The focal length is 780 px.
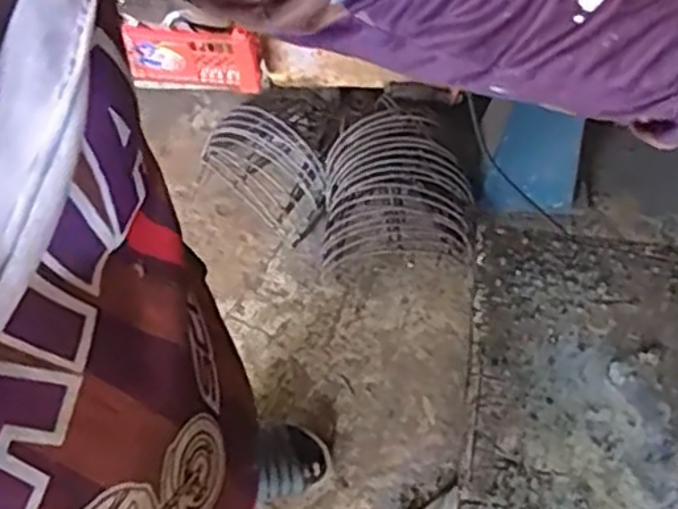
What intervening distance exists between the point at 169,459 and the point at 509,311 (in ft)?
0.624

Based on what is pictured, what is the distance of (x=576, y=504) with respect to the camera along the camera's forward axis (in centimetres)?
36.7

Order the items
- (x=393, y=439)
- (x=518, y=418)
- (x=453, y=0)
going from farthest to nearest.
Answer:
(x=393, y=439), (x=518, y=418), (x=453, y=0)

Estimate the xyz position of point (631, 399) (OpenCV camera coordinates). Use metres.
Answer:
(0.147, 0.072, 0.385)

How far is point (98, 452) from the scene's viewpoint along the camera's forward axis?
0.266m

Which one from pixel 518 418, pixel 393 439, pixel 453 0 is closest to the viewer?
pixel 453 0

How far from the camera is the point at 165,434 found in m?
0.289

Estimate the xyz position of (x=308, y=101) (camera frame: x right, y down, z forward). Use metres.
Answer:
(-0.053, -0.298, 1.486)

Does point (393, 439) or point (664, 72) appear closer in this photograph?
point (664, 72)

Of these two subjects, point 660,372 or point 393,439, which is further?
point 393,439

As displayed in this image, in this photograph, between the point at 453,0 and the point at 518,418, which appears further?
the point at 518,418

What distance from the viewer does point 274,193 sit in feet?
4.495

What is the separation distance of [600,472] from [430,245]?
37.05 inches

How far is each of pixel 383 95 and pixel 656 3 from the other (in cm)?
111.5

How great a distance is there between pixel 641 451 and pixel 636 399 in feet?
0.081

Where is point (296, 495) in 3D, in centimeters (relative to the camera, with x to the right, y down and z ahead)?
(-5.8, 36.3, 123.0)

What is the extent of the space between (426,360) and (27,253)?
1.166m

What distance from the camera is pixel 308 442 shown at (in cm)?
125.7

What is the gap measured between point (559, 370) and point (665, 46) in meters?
0.166

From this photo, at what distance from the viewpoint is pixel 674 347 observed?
39.3 cm

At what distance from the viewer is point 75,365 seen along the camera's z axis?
0.871 feet

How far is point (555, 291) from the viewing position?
1.328 ft

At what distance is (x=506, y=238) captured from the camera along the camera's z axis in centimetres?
41.6
